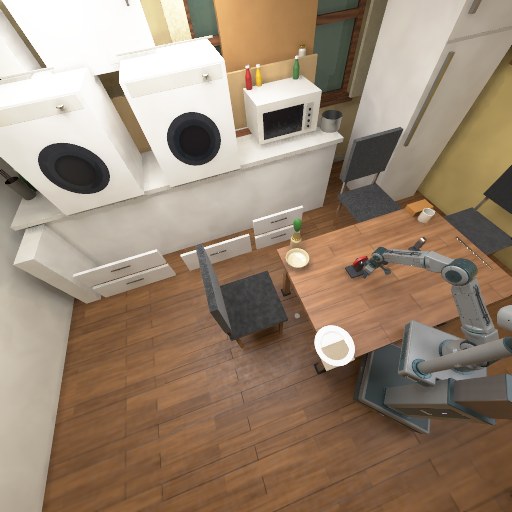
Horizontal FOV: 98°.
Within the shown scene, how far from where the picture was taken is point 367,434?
1.649m

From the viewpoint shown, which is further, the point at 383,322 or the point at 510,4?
the point at 510,4

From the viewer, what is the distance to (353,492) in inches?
58.64

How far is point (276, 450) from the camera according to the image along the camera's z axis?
163.9 centimetres

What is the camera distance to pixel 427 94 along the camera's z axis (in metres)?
1.824

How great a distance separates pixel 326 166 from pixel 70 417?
3362mm

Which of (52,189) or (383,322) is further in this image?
(52,189)

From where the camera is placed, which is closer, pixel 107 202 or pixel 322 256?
pixel 322 256

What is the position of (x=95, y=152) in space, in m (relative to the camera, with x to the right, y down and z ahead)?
(-1.143, -0.737, 1.577)

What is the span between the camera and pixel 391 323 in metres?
1.366

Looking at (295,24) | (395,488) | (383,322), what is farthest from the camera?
(295,24)

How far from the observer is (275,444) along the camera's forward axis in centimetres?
165.8

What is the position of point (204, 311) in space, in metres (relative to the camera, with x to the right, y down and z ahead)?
(-0.531, 0.572, 2.283)

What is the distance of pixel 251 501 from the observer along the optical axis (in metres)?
1.503

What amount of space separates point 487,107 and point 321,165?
1.532m

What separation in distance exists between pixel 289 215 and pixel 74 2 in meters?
2.047

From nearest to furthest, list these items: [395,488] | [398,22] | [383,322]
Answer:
[383,322]
[395,488]
[398,22]

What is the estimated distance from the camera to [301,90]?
2019 millimetres

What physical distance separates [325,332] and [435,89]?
6.935ft

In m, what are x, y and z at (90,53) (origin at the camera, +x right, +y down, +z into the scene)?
(-1.120, -1.370, 1.498)

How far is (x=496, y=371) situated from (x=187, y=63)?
10.695ft

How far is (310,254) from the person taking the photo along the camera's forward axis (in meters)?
1.692

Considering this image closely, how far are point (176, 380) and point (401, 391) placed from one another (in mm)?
1719
